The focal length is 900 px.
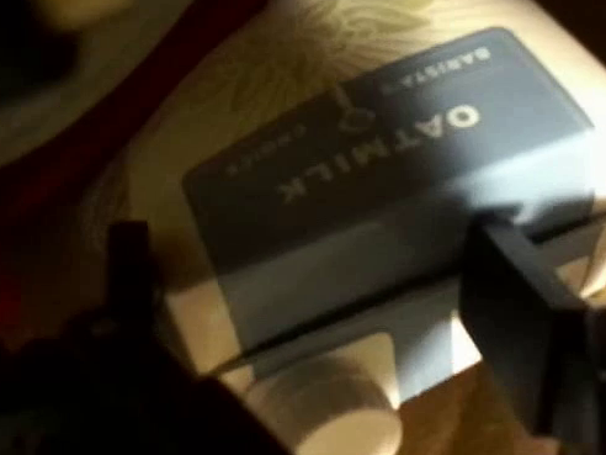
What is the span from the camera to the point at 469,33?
0.641ft

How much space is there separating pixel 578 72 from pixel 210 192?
75 mm

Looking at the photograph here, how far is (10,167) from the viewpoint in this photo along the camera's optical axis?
214 millimetres

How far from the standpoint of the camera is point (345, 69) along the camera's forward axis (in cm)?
19.3

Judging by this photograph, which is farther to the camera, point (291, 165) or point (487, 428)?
point (487, 428)

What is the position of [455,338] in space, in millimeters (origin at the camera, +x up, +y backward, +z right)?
(-22, -192, 30)

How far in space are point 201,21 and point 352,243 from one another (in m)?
0.07

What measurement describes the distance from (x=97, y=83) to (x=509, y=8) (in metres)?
0.09

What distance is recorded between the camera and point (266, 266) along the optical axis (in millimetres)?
171

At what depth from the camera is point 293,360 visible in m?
0.18

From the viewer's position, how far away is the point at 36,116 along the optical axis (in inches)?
8.00

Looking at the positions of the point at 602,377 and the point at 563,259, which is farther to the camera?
the point at 563,259

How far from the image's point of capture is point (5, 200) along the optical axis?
215 millimetres

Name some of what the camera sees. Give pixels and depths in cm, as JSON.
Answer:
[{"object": "pale round cap", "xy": [343, 423], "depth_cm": 17.9}, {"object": "oatmilk carton", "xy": [398, 153], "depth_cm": 18.0}]

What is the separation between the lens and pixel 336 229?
0.566 ft

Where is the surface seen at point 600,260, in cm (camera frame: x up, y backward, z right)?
(-0.6, -19.9, 5.9)

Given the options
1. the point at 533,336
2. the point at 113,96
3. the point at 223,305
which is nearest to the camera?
the point at 533,336

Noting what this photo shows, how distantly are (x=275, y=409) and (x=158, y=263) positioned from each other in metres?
0.04
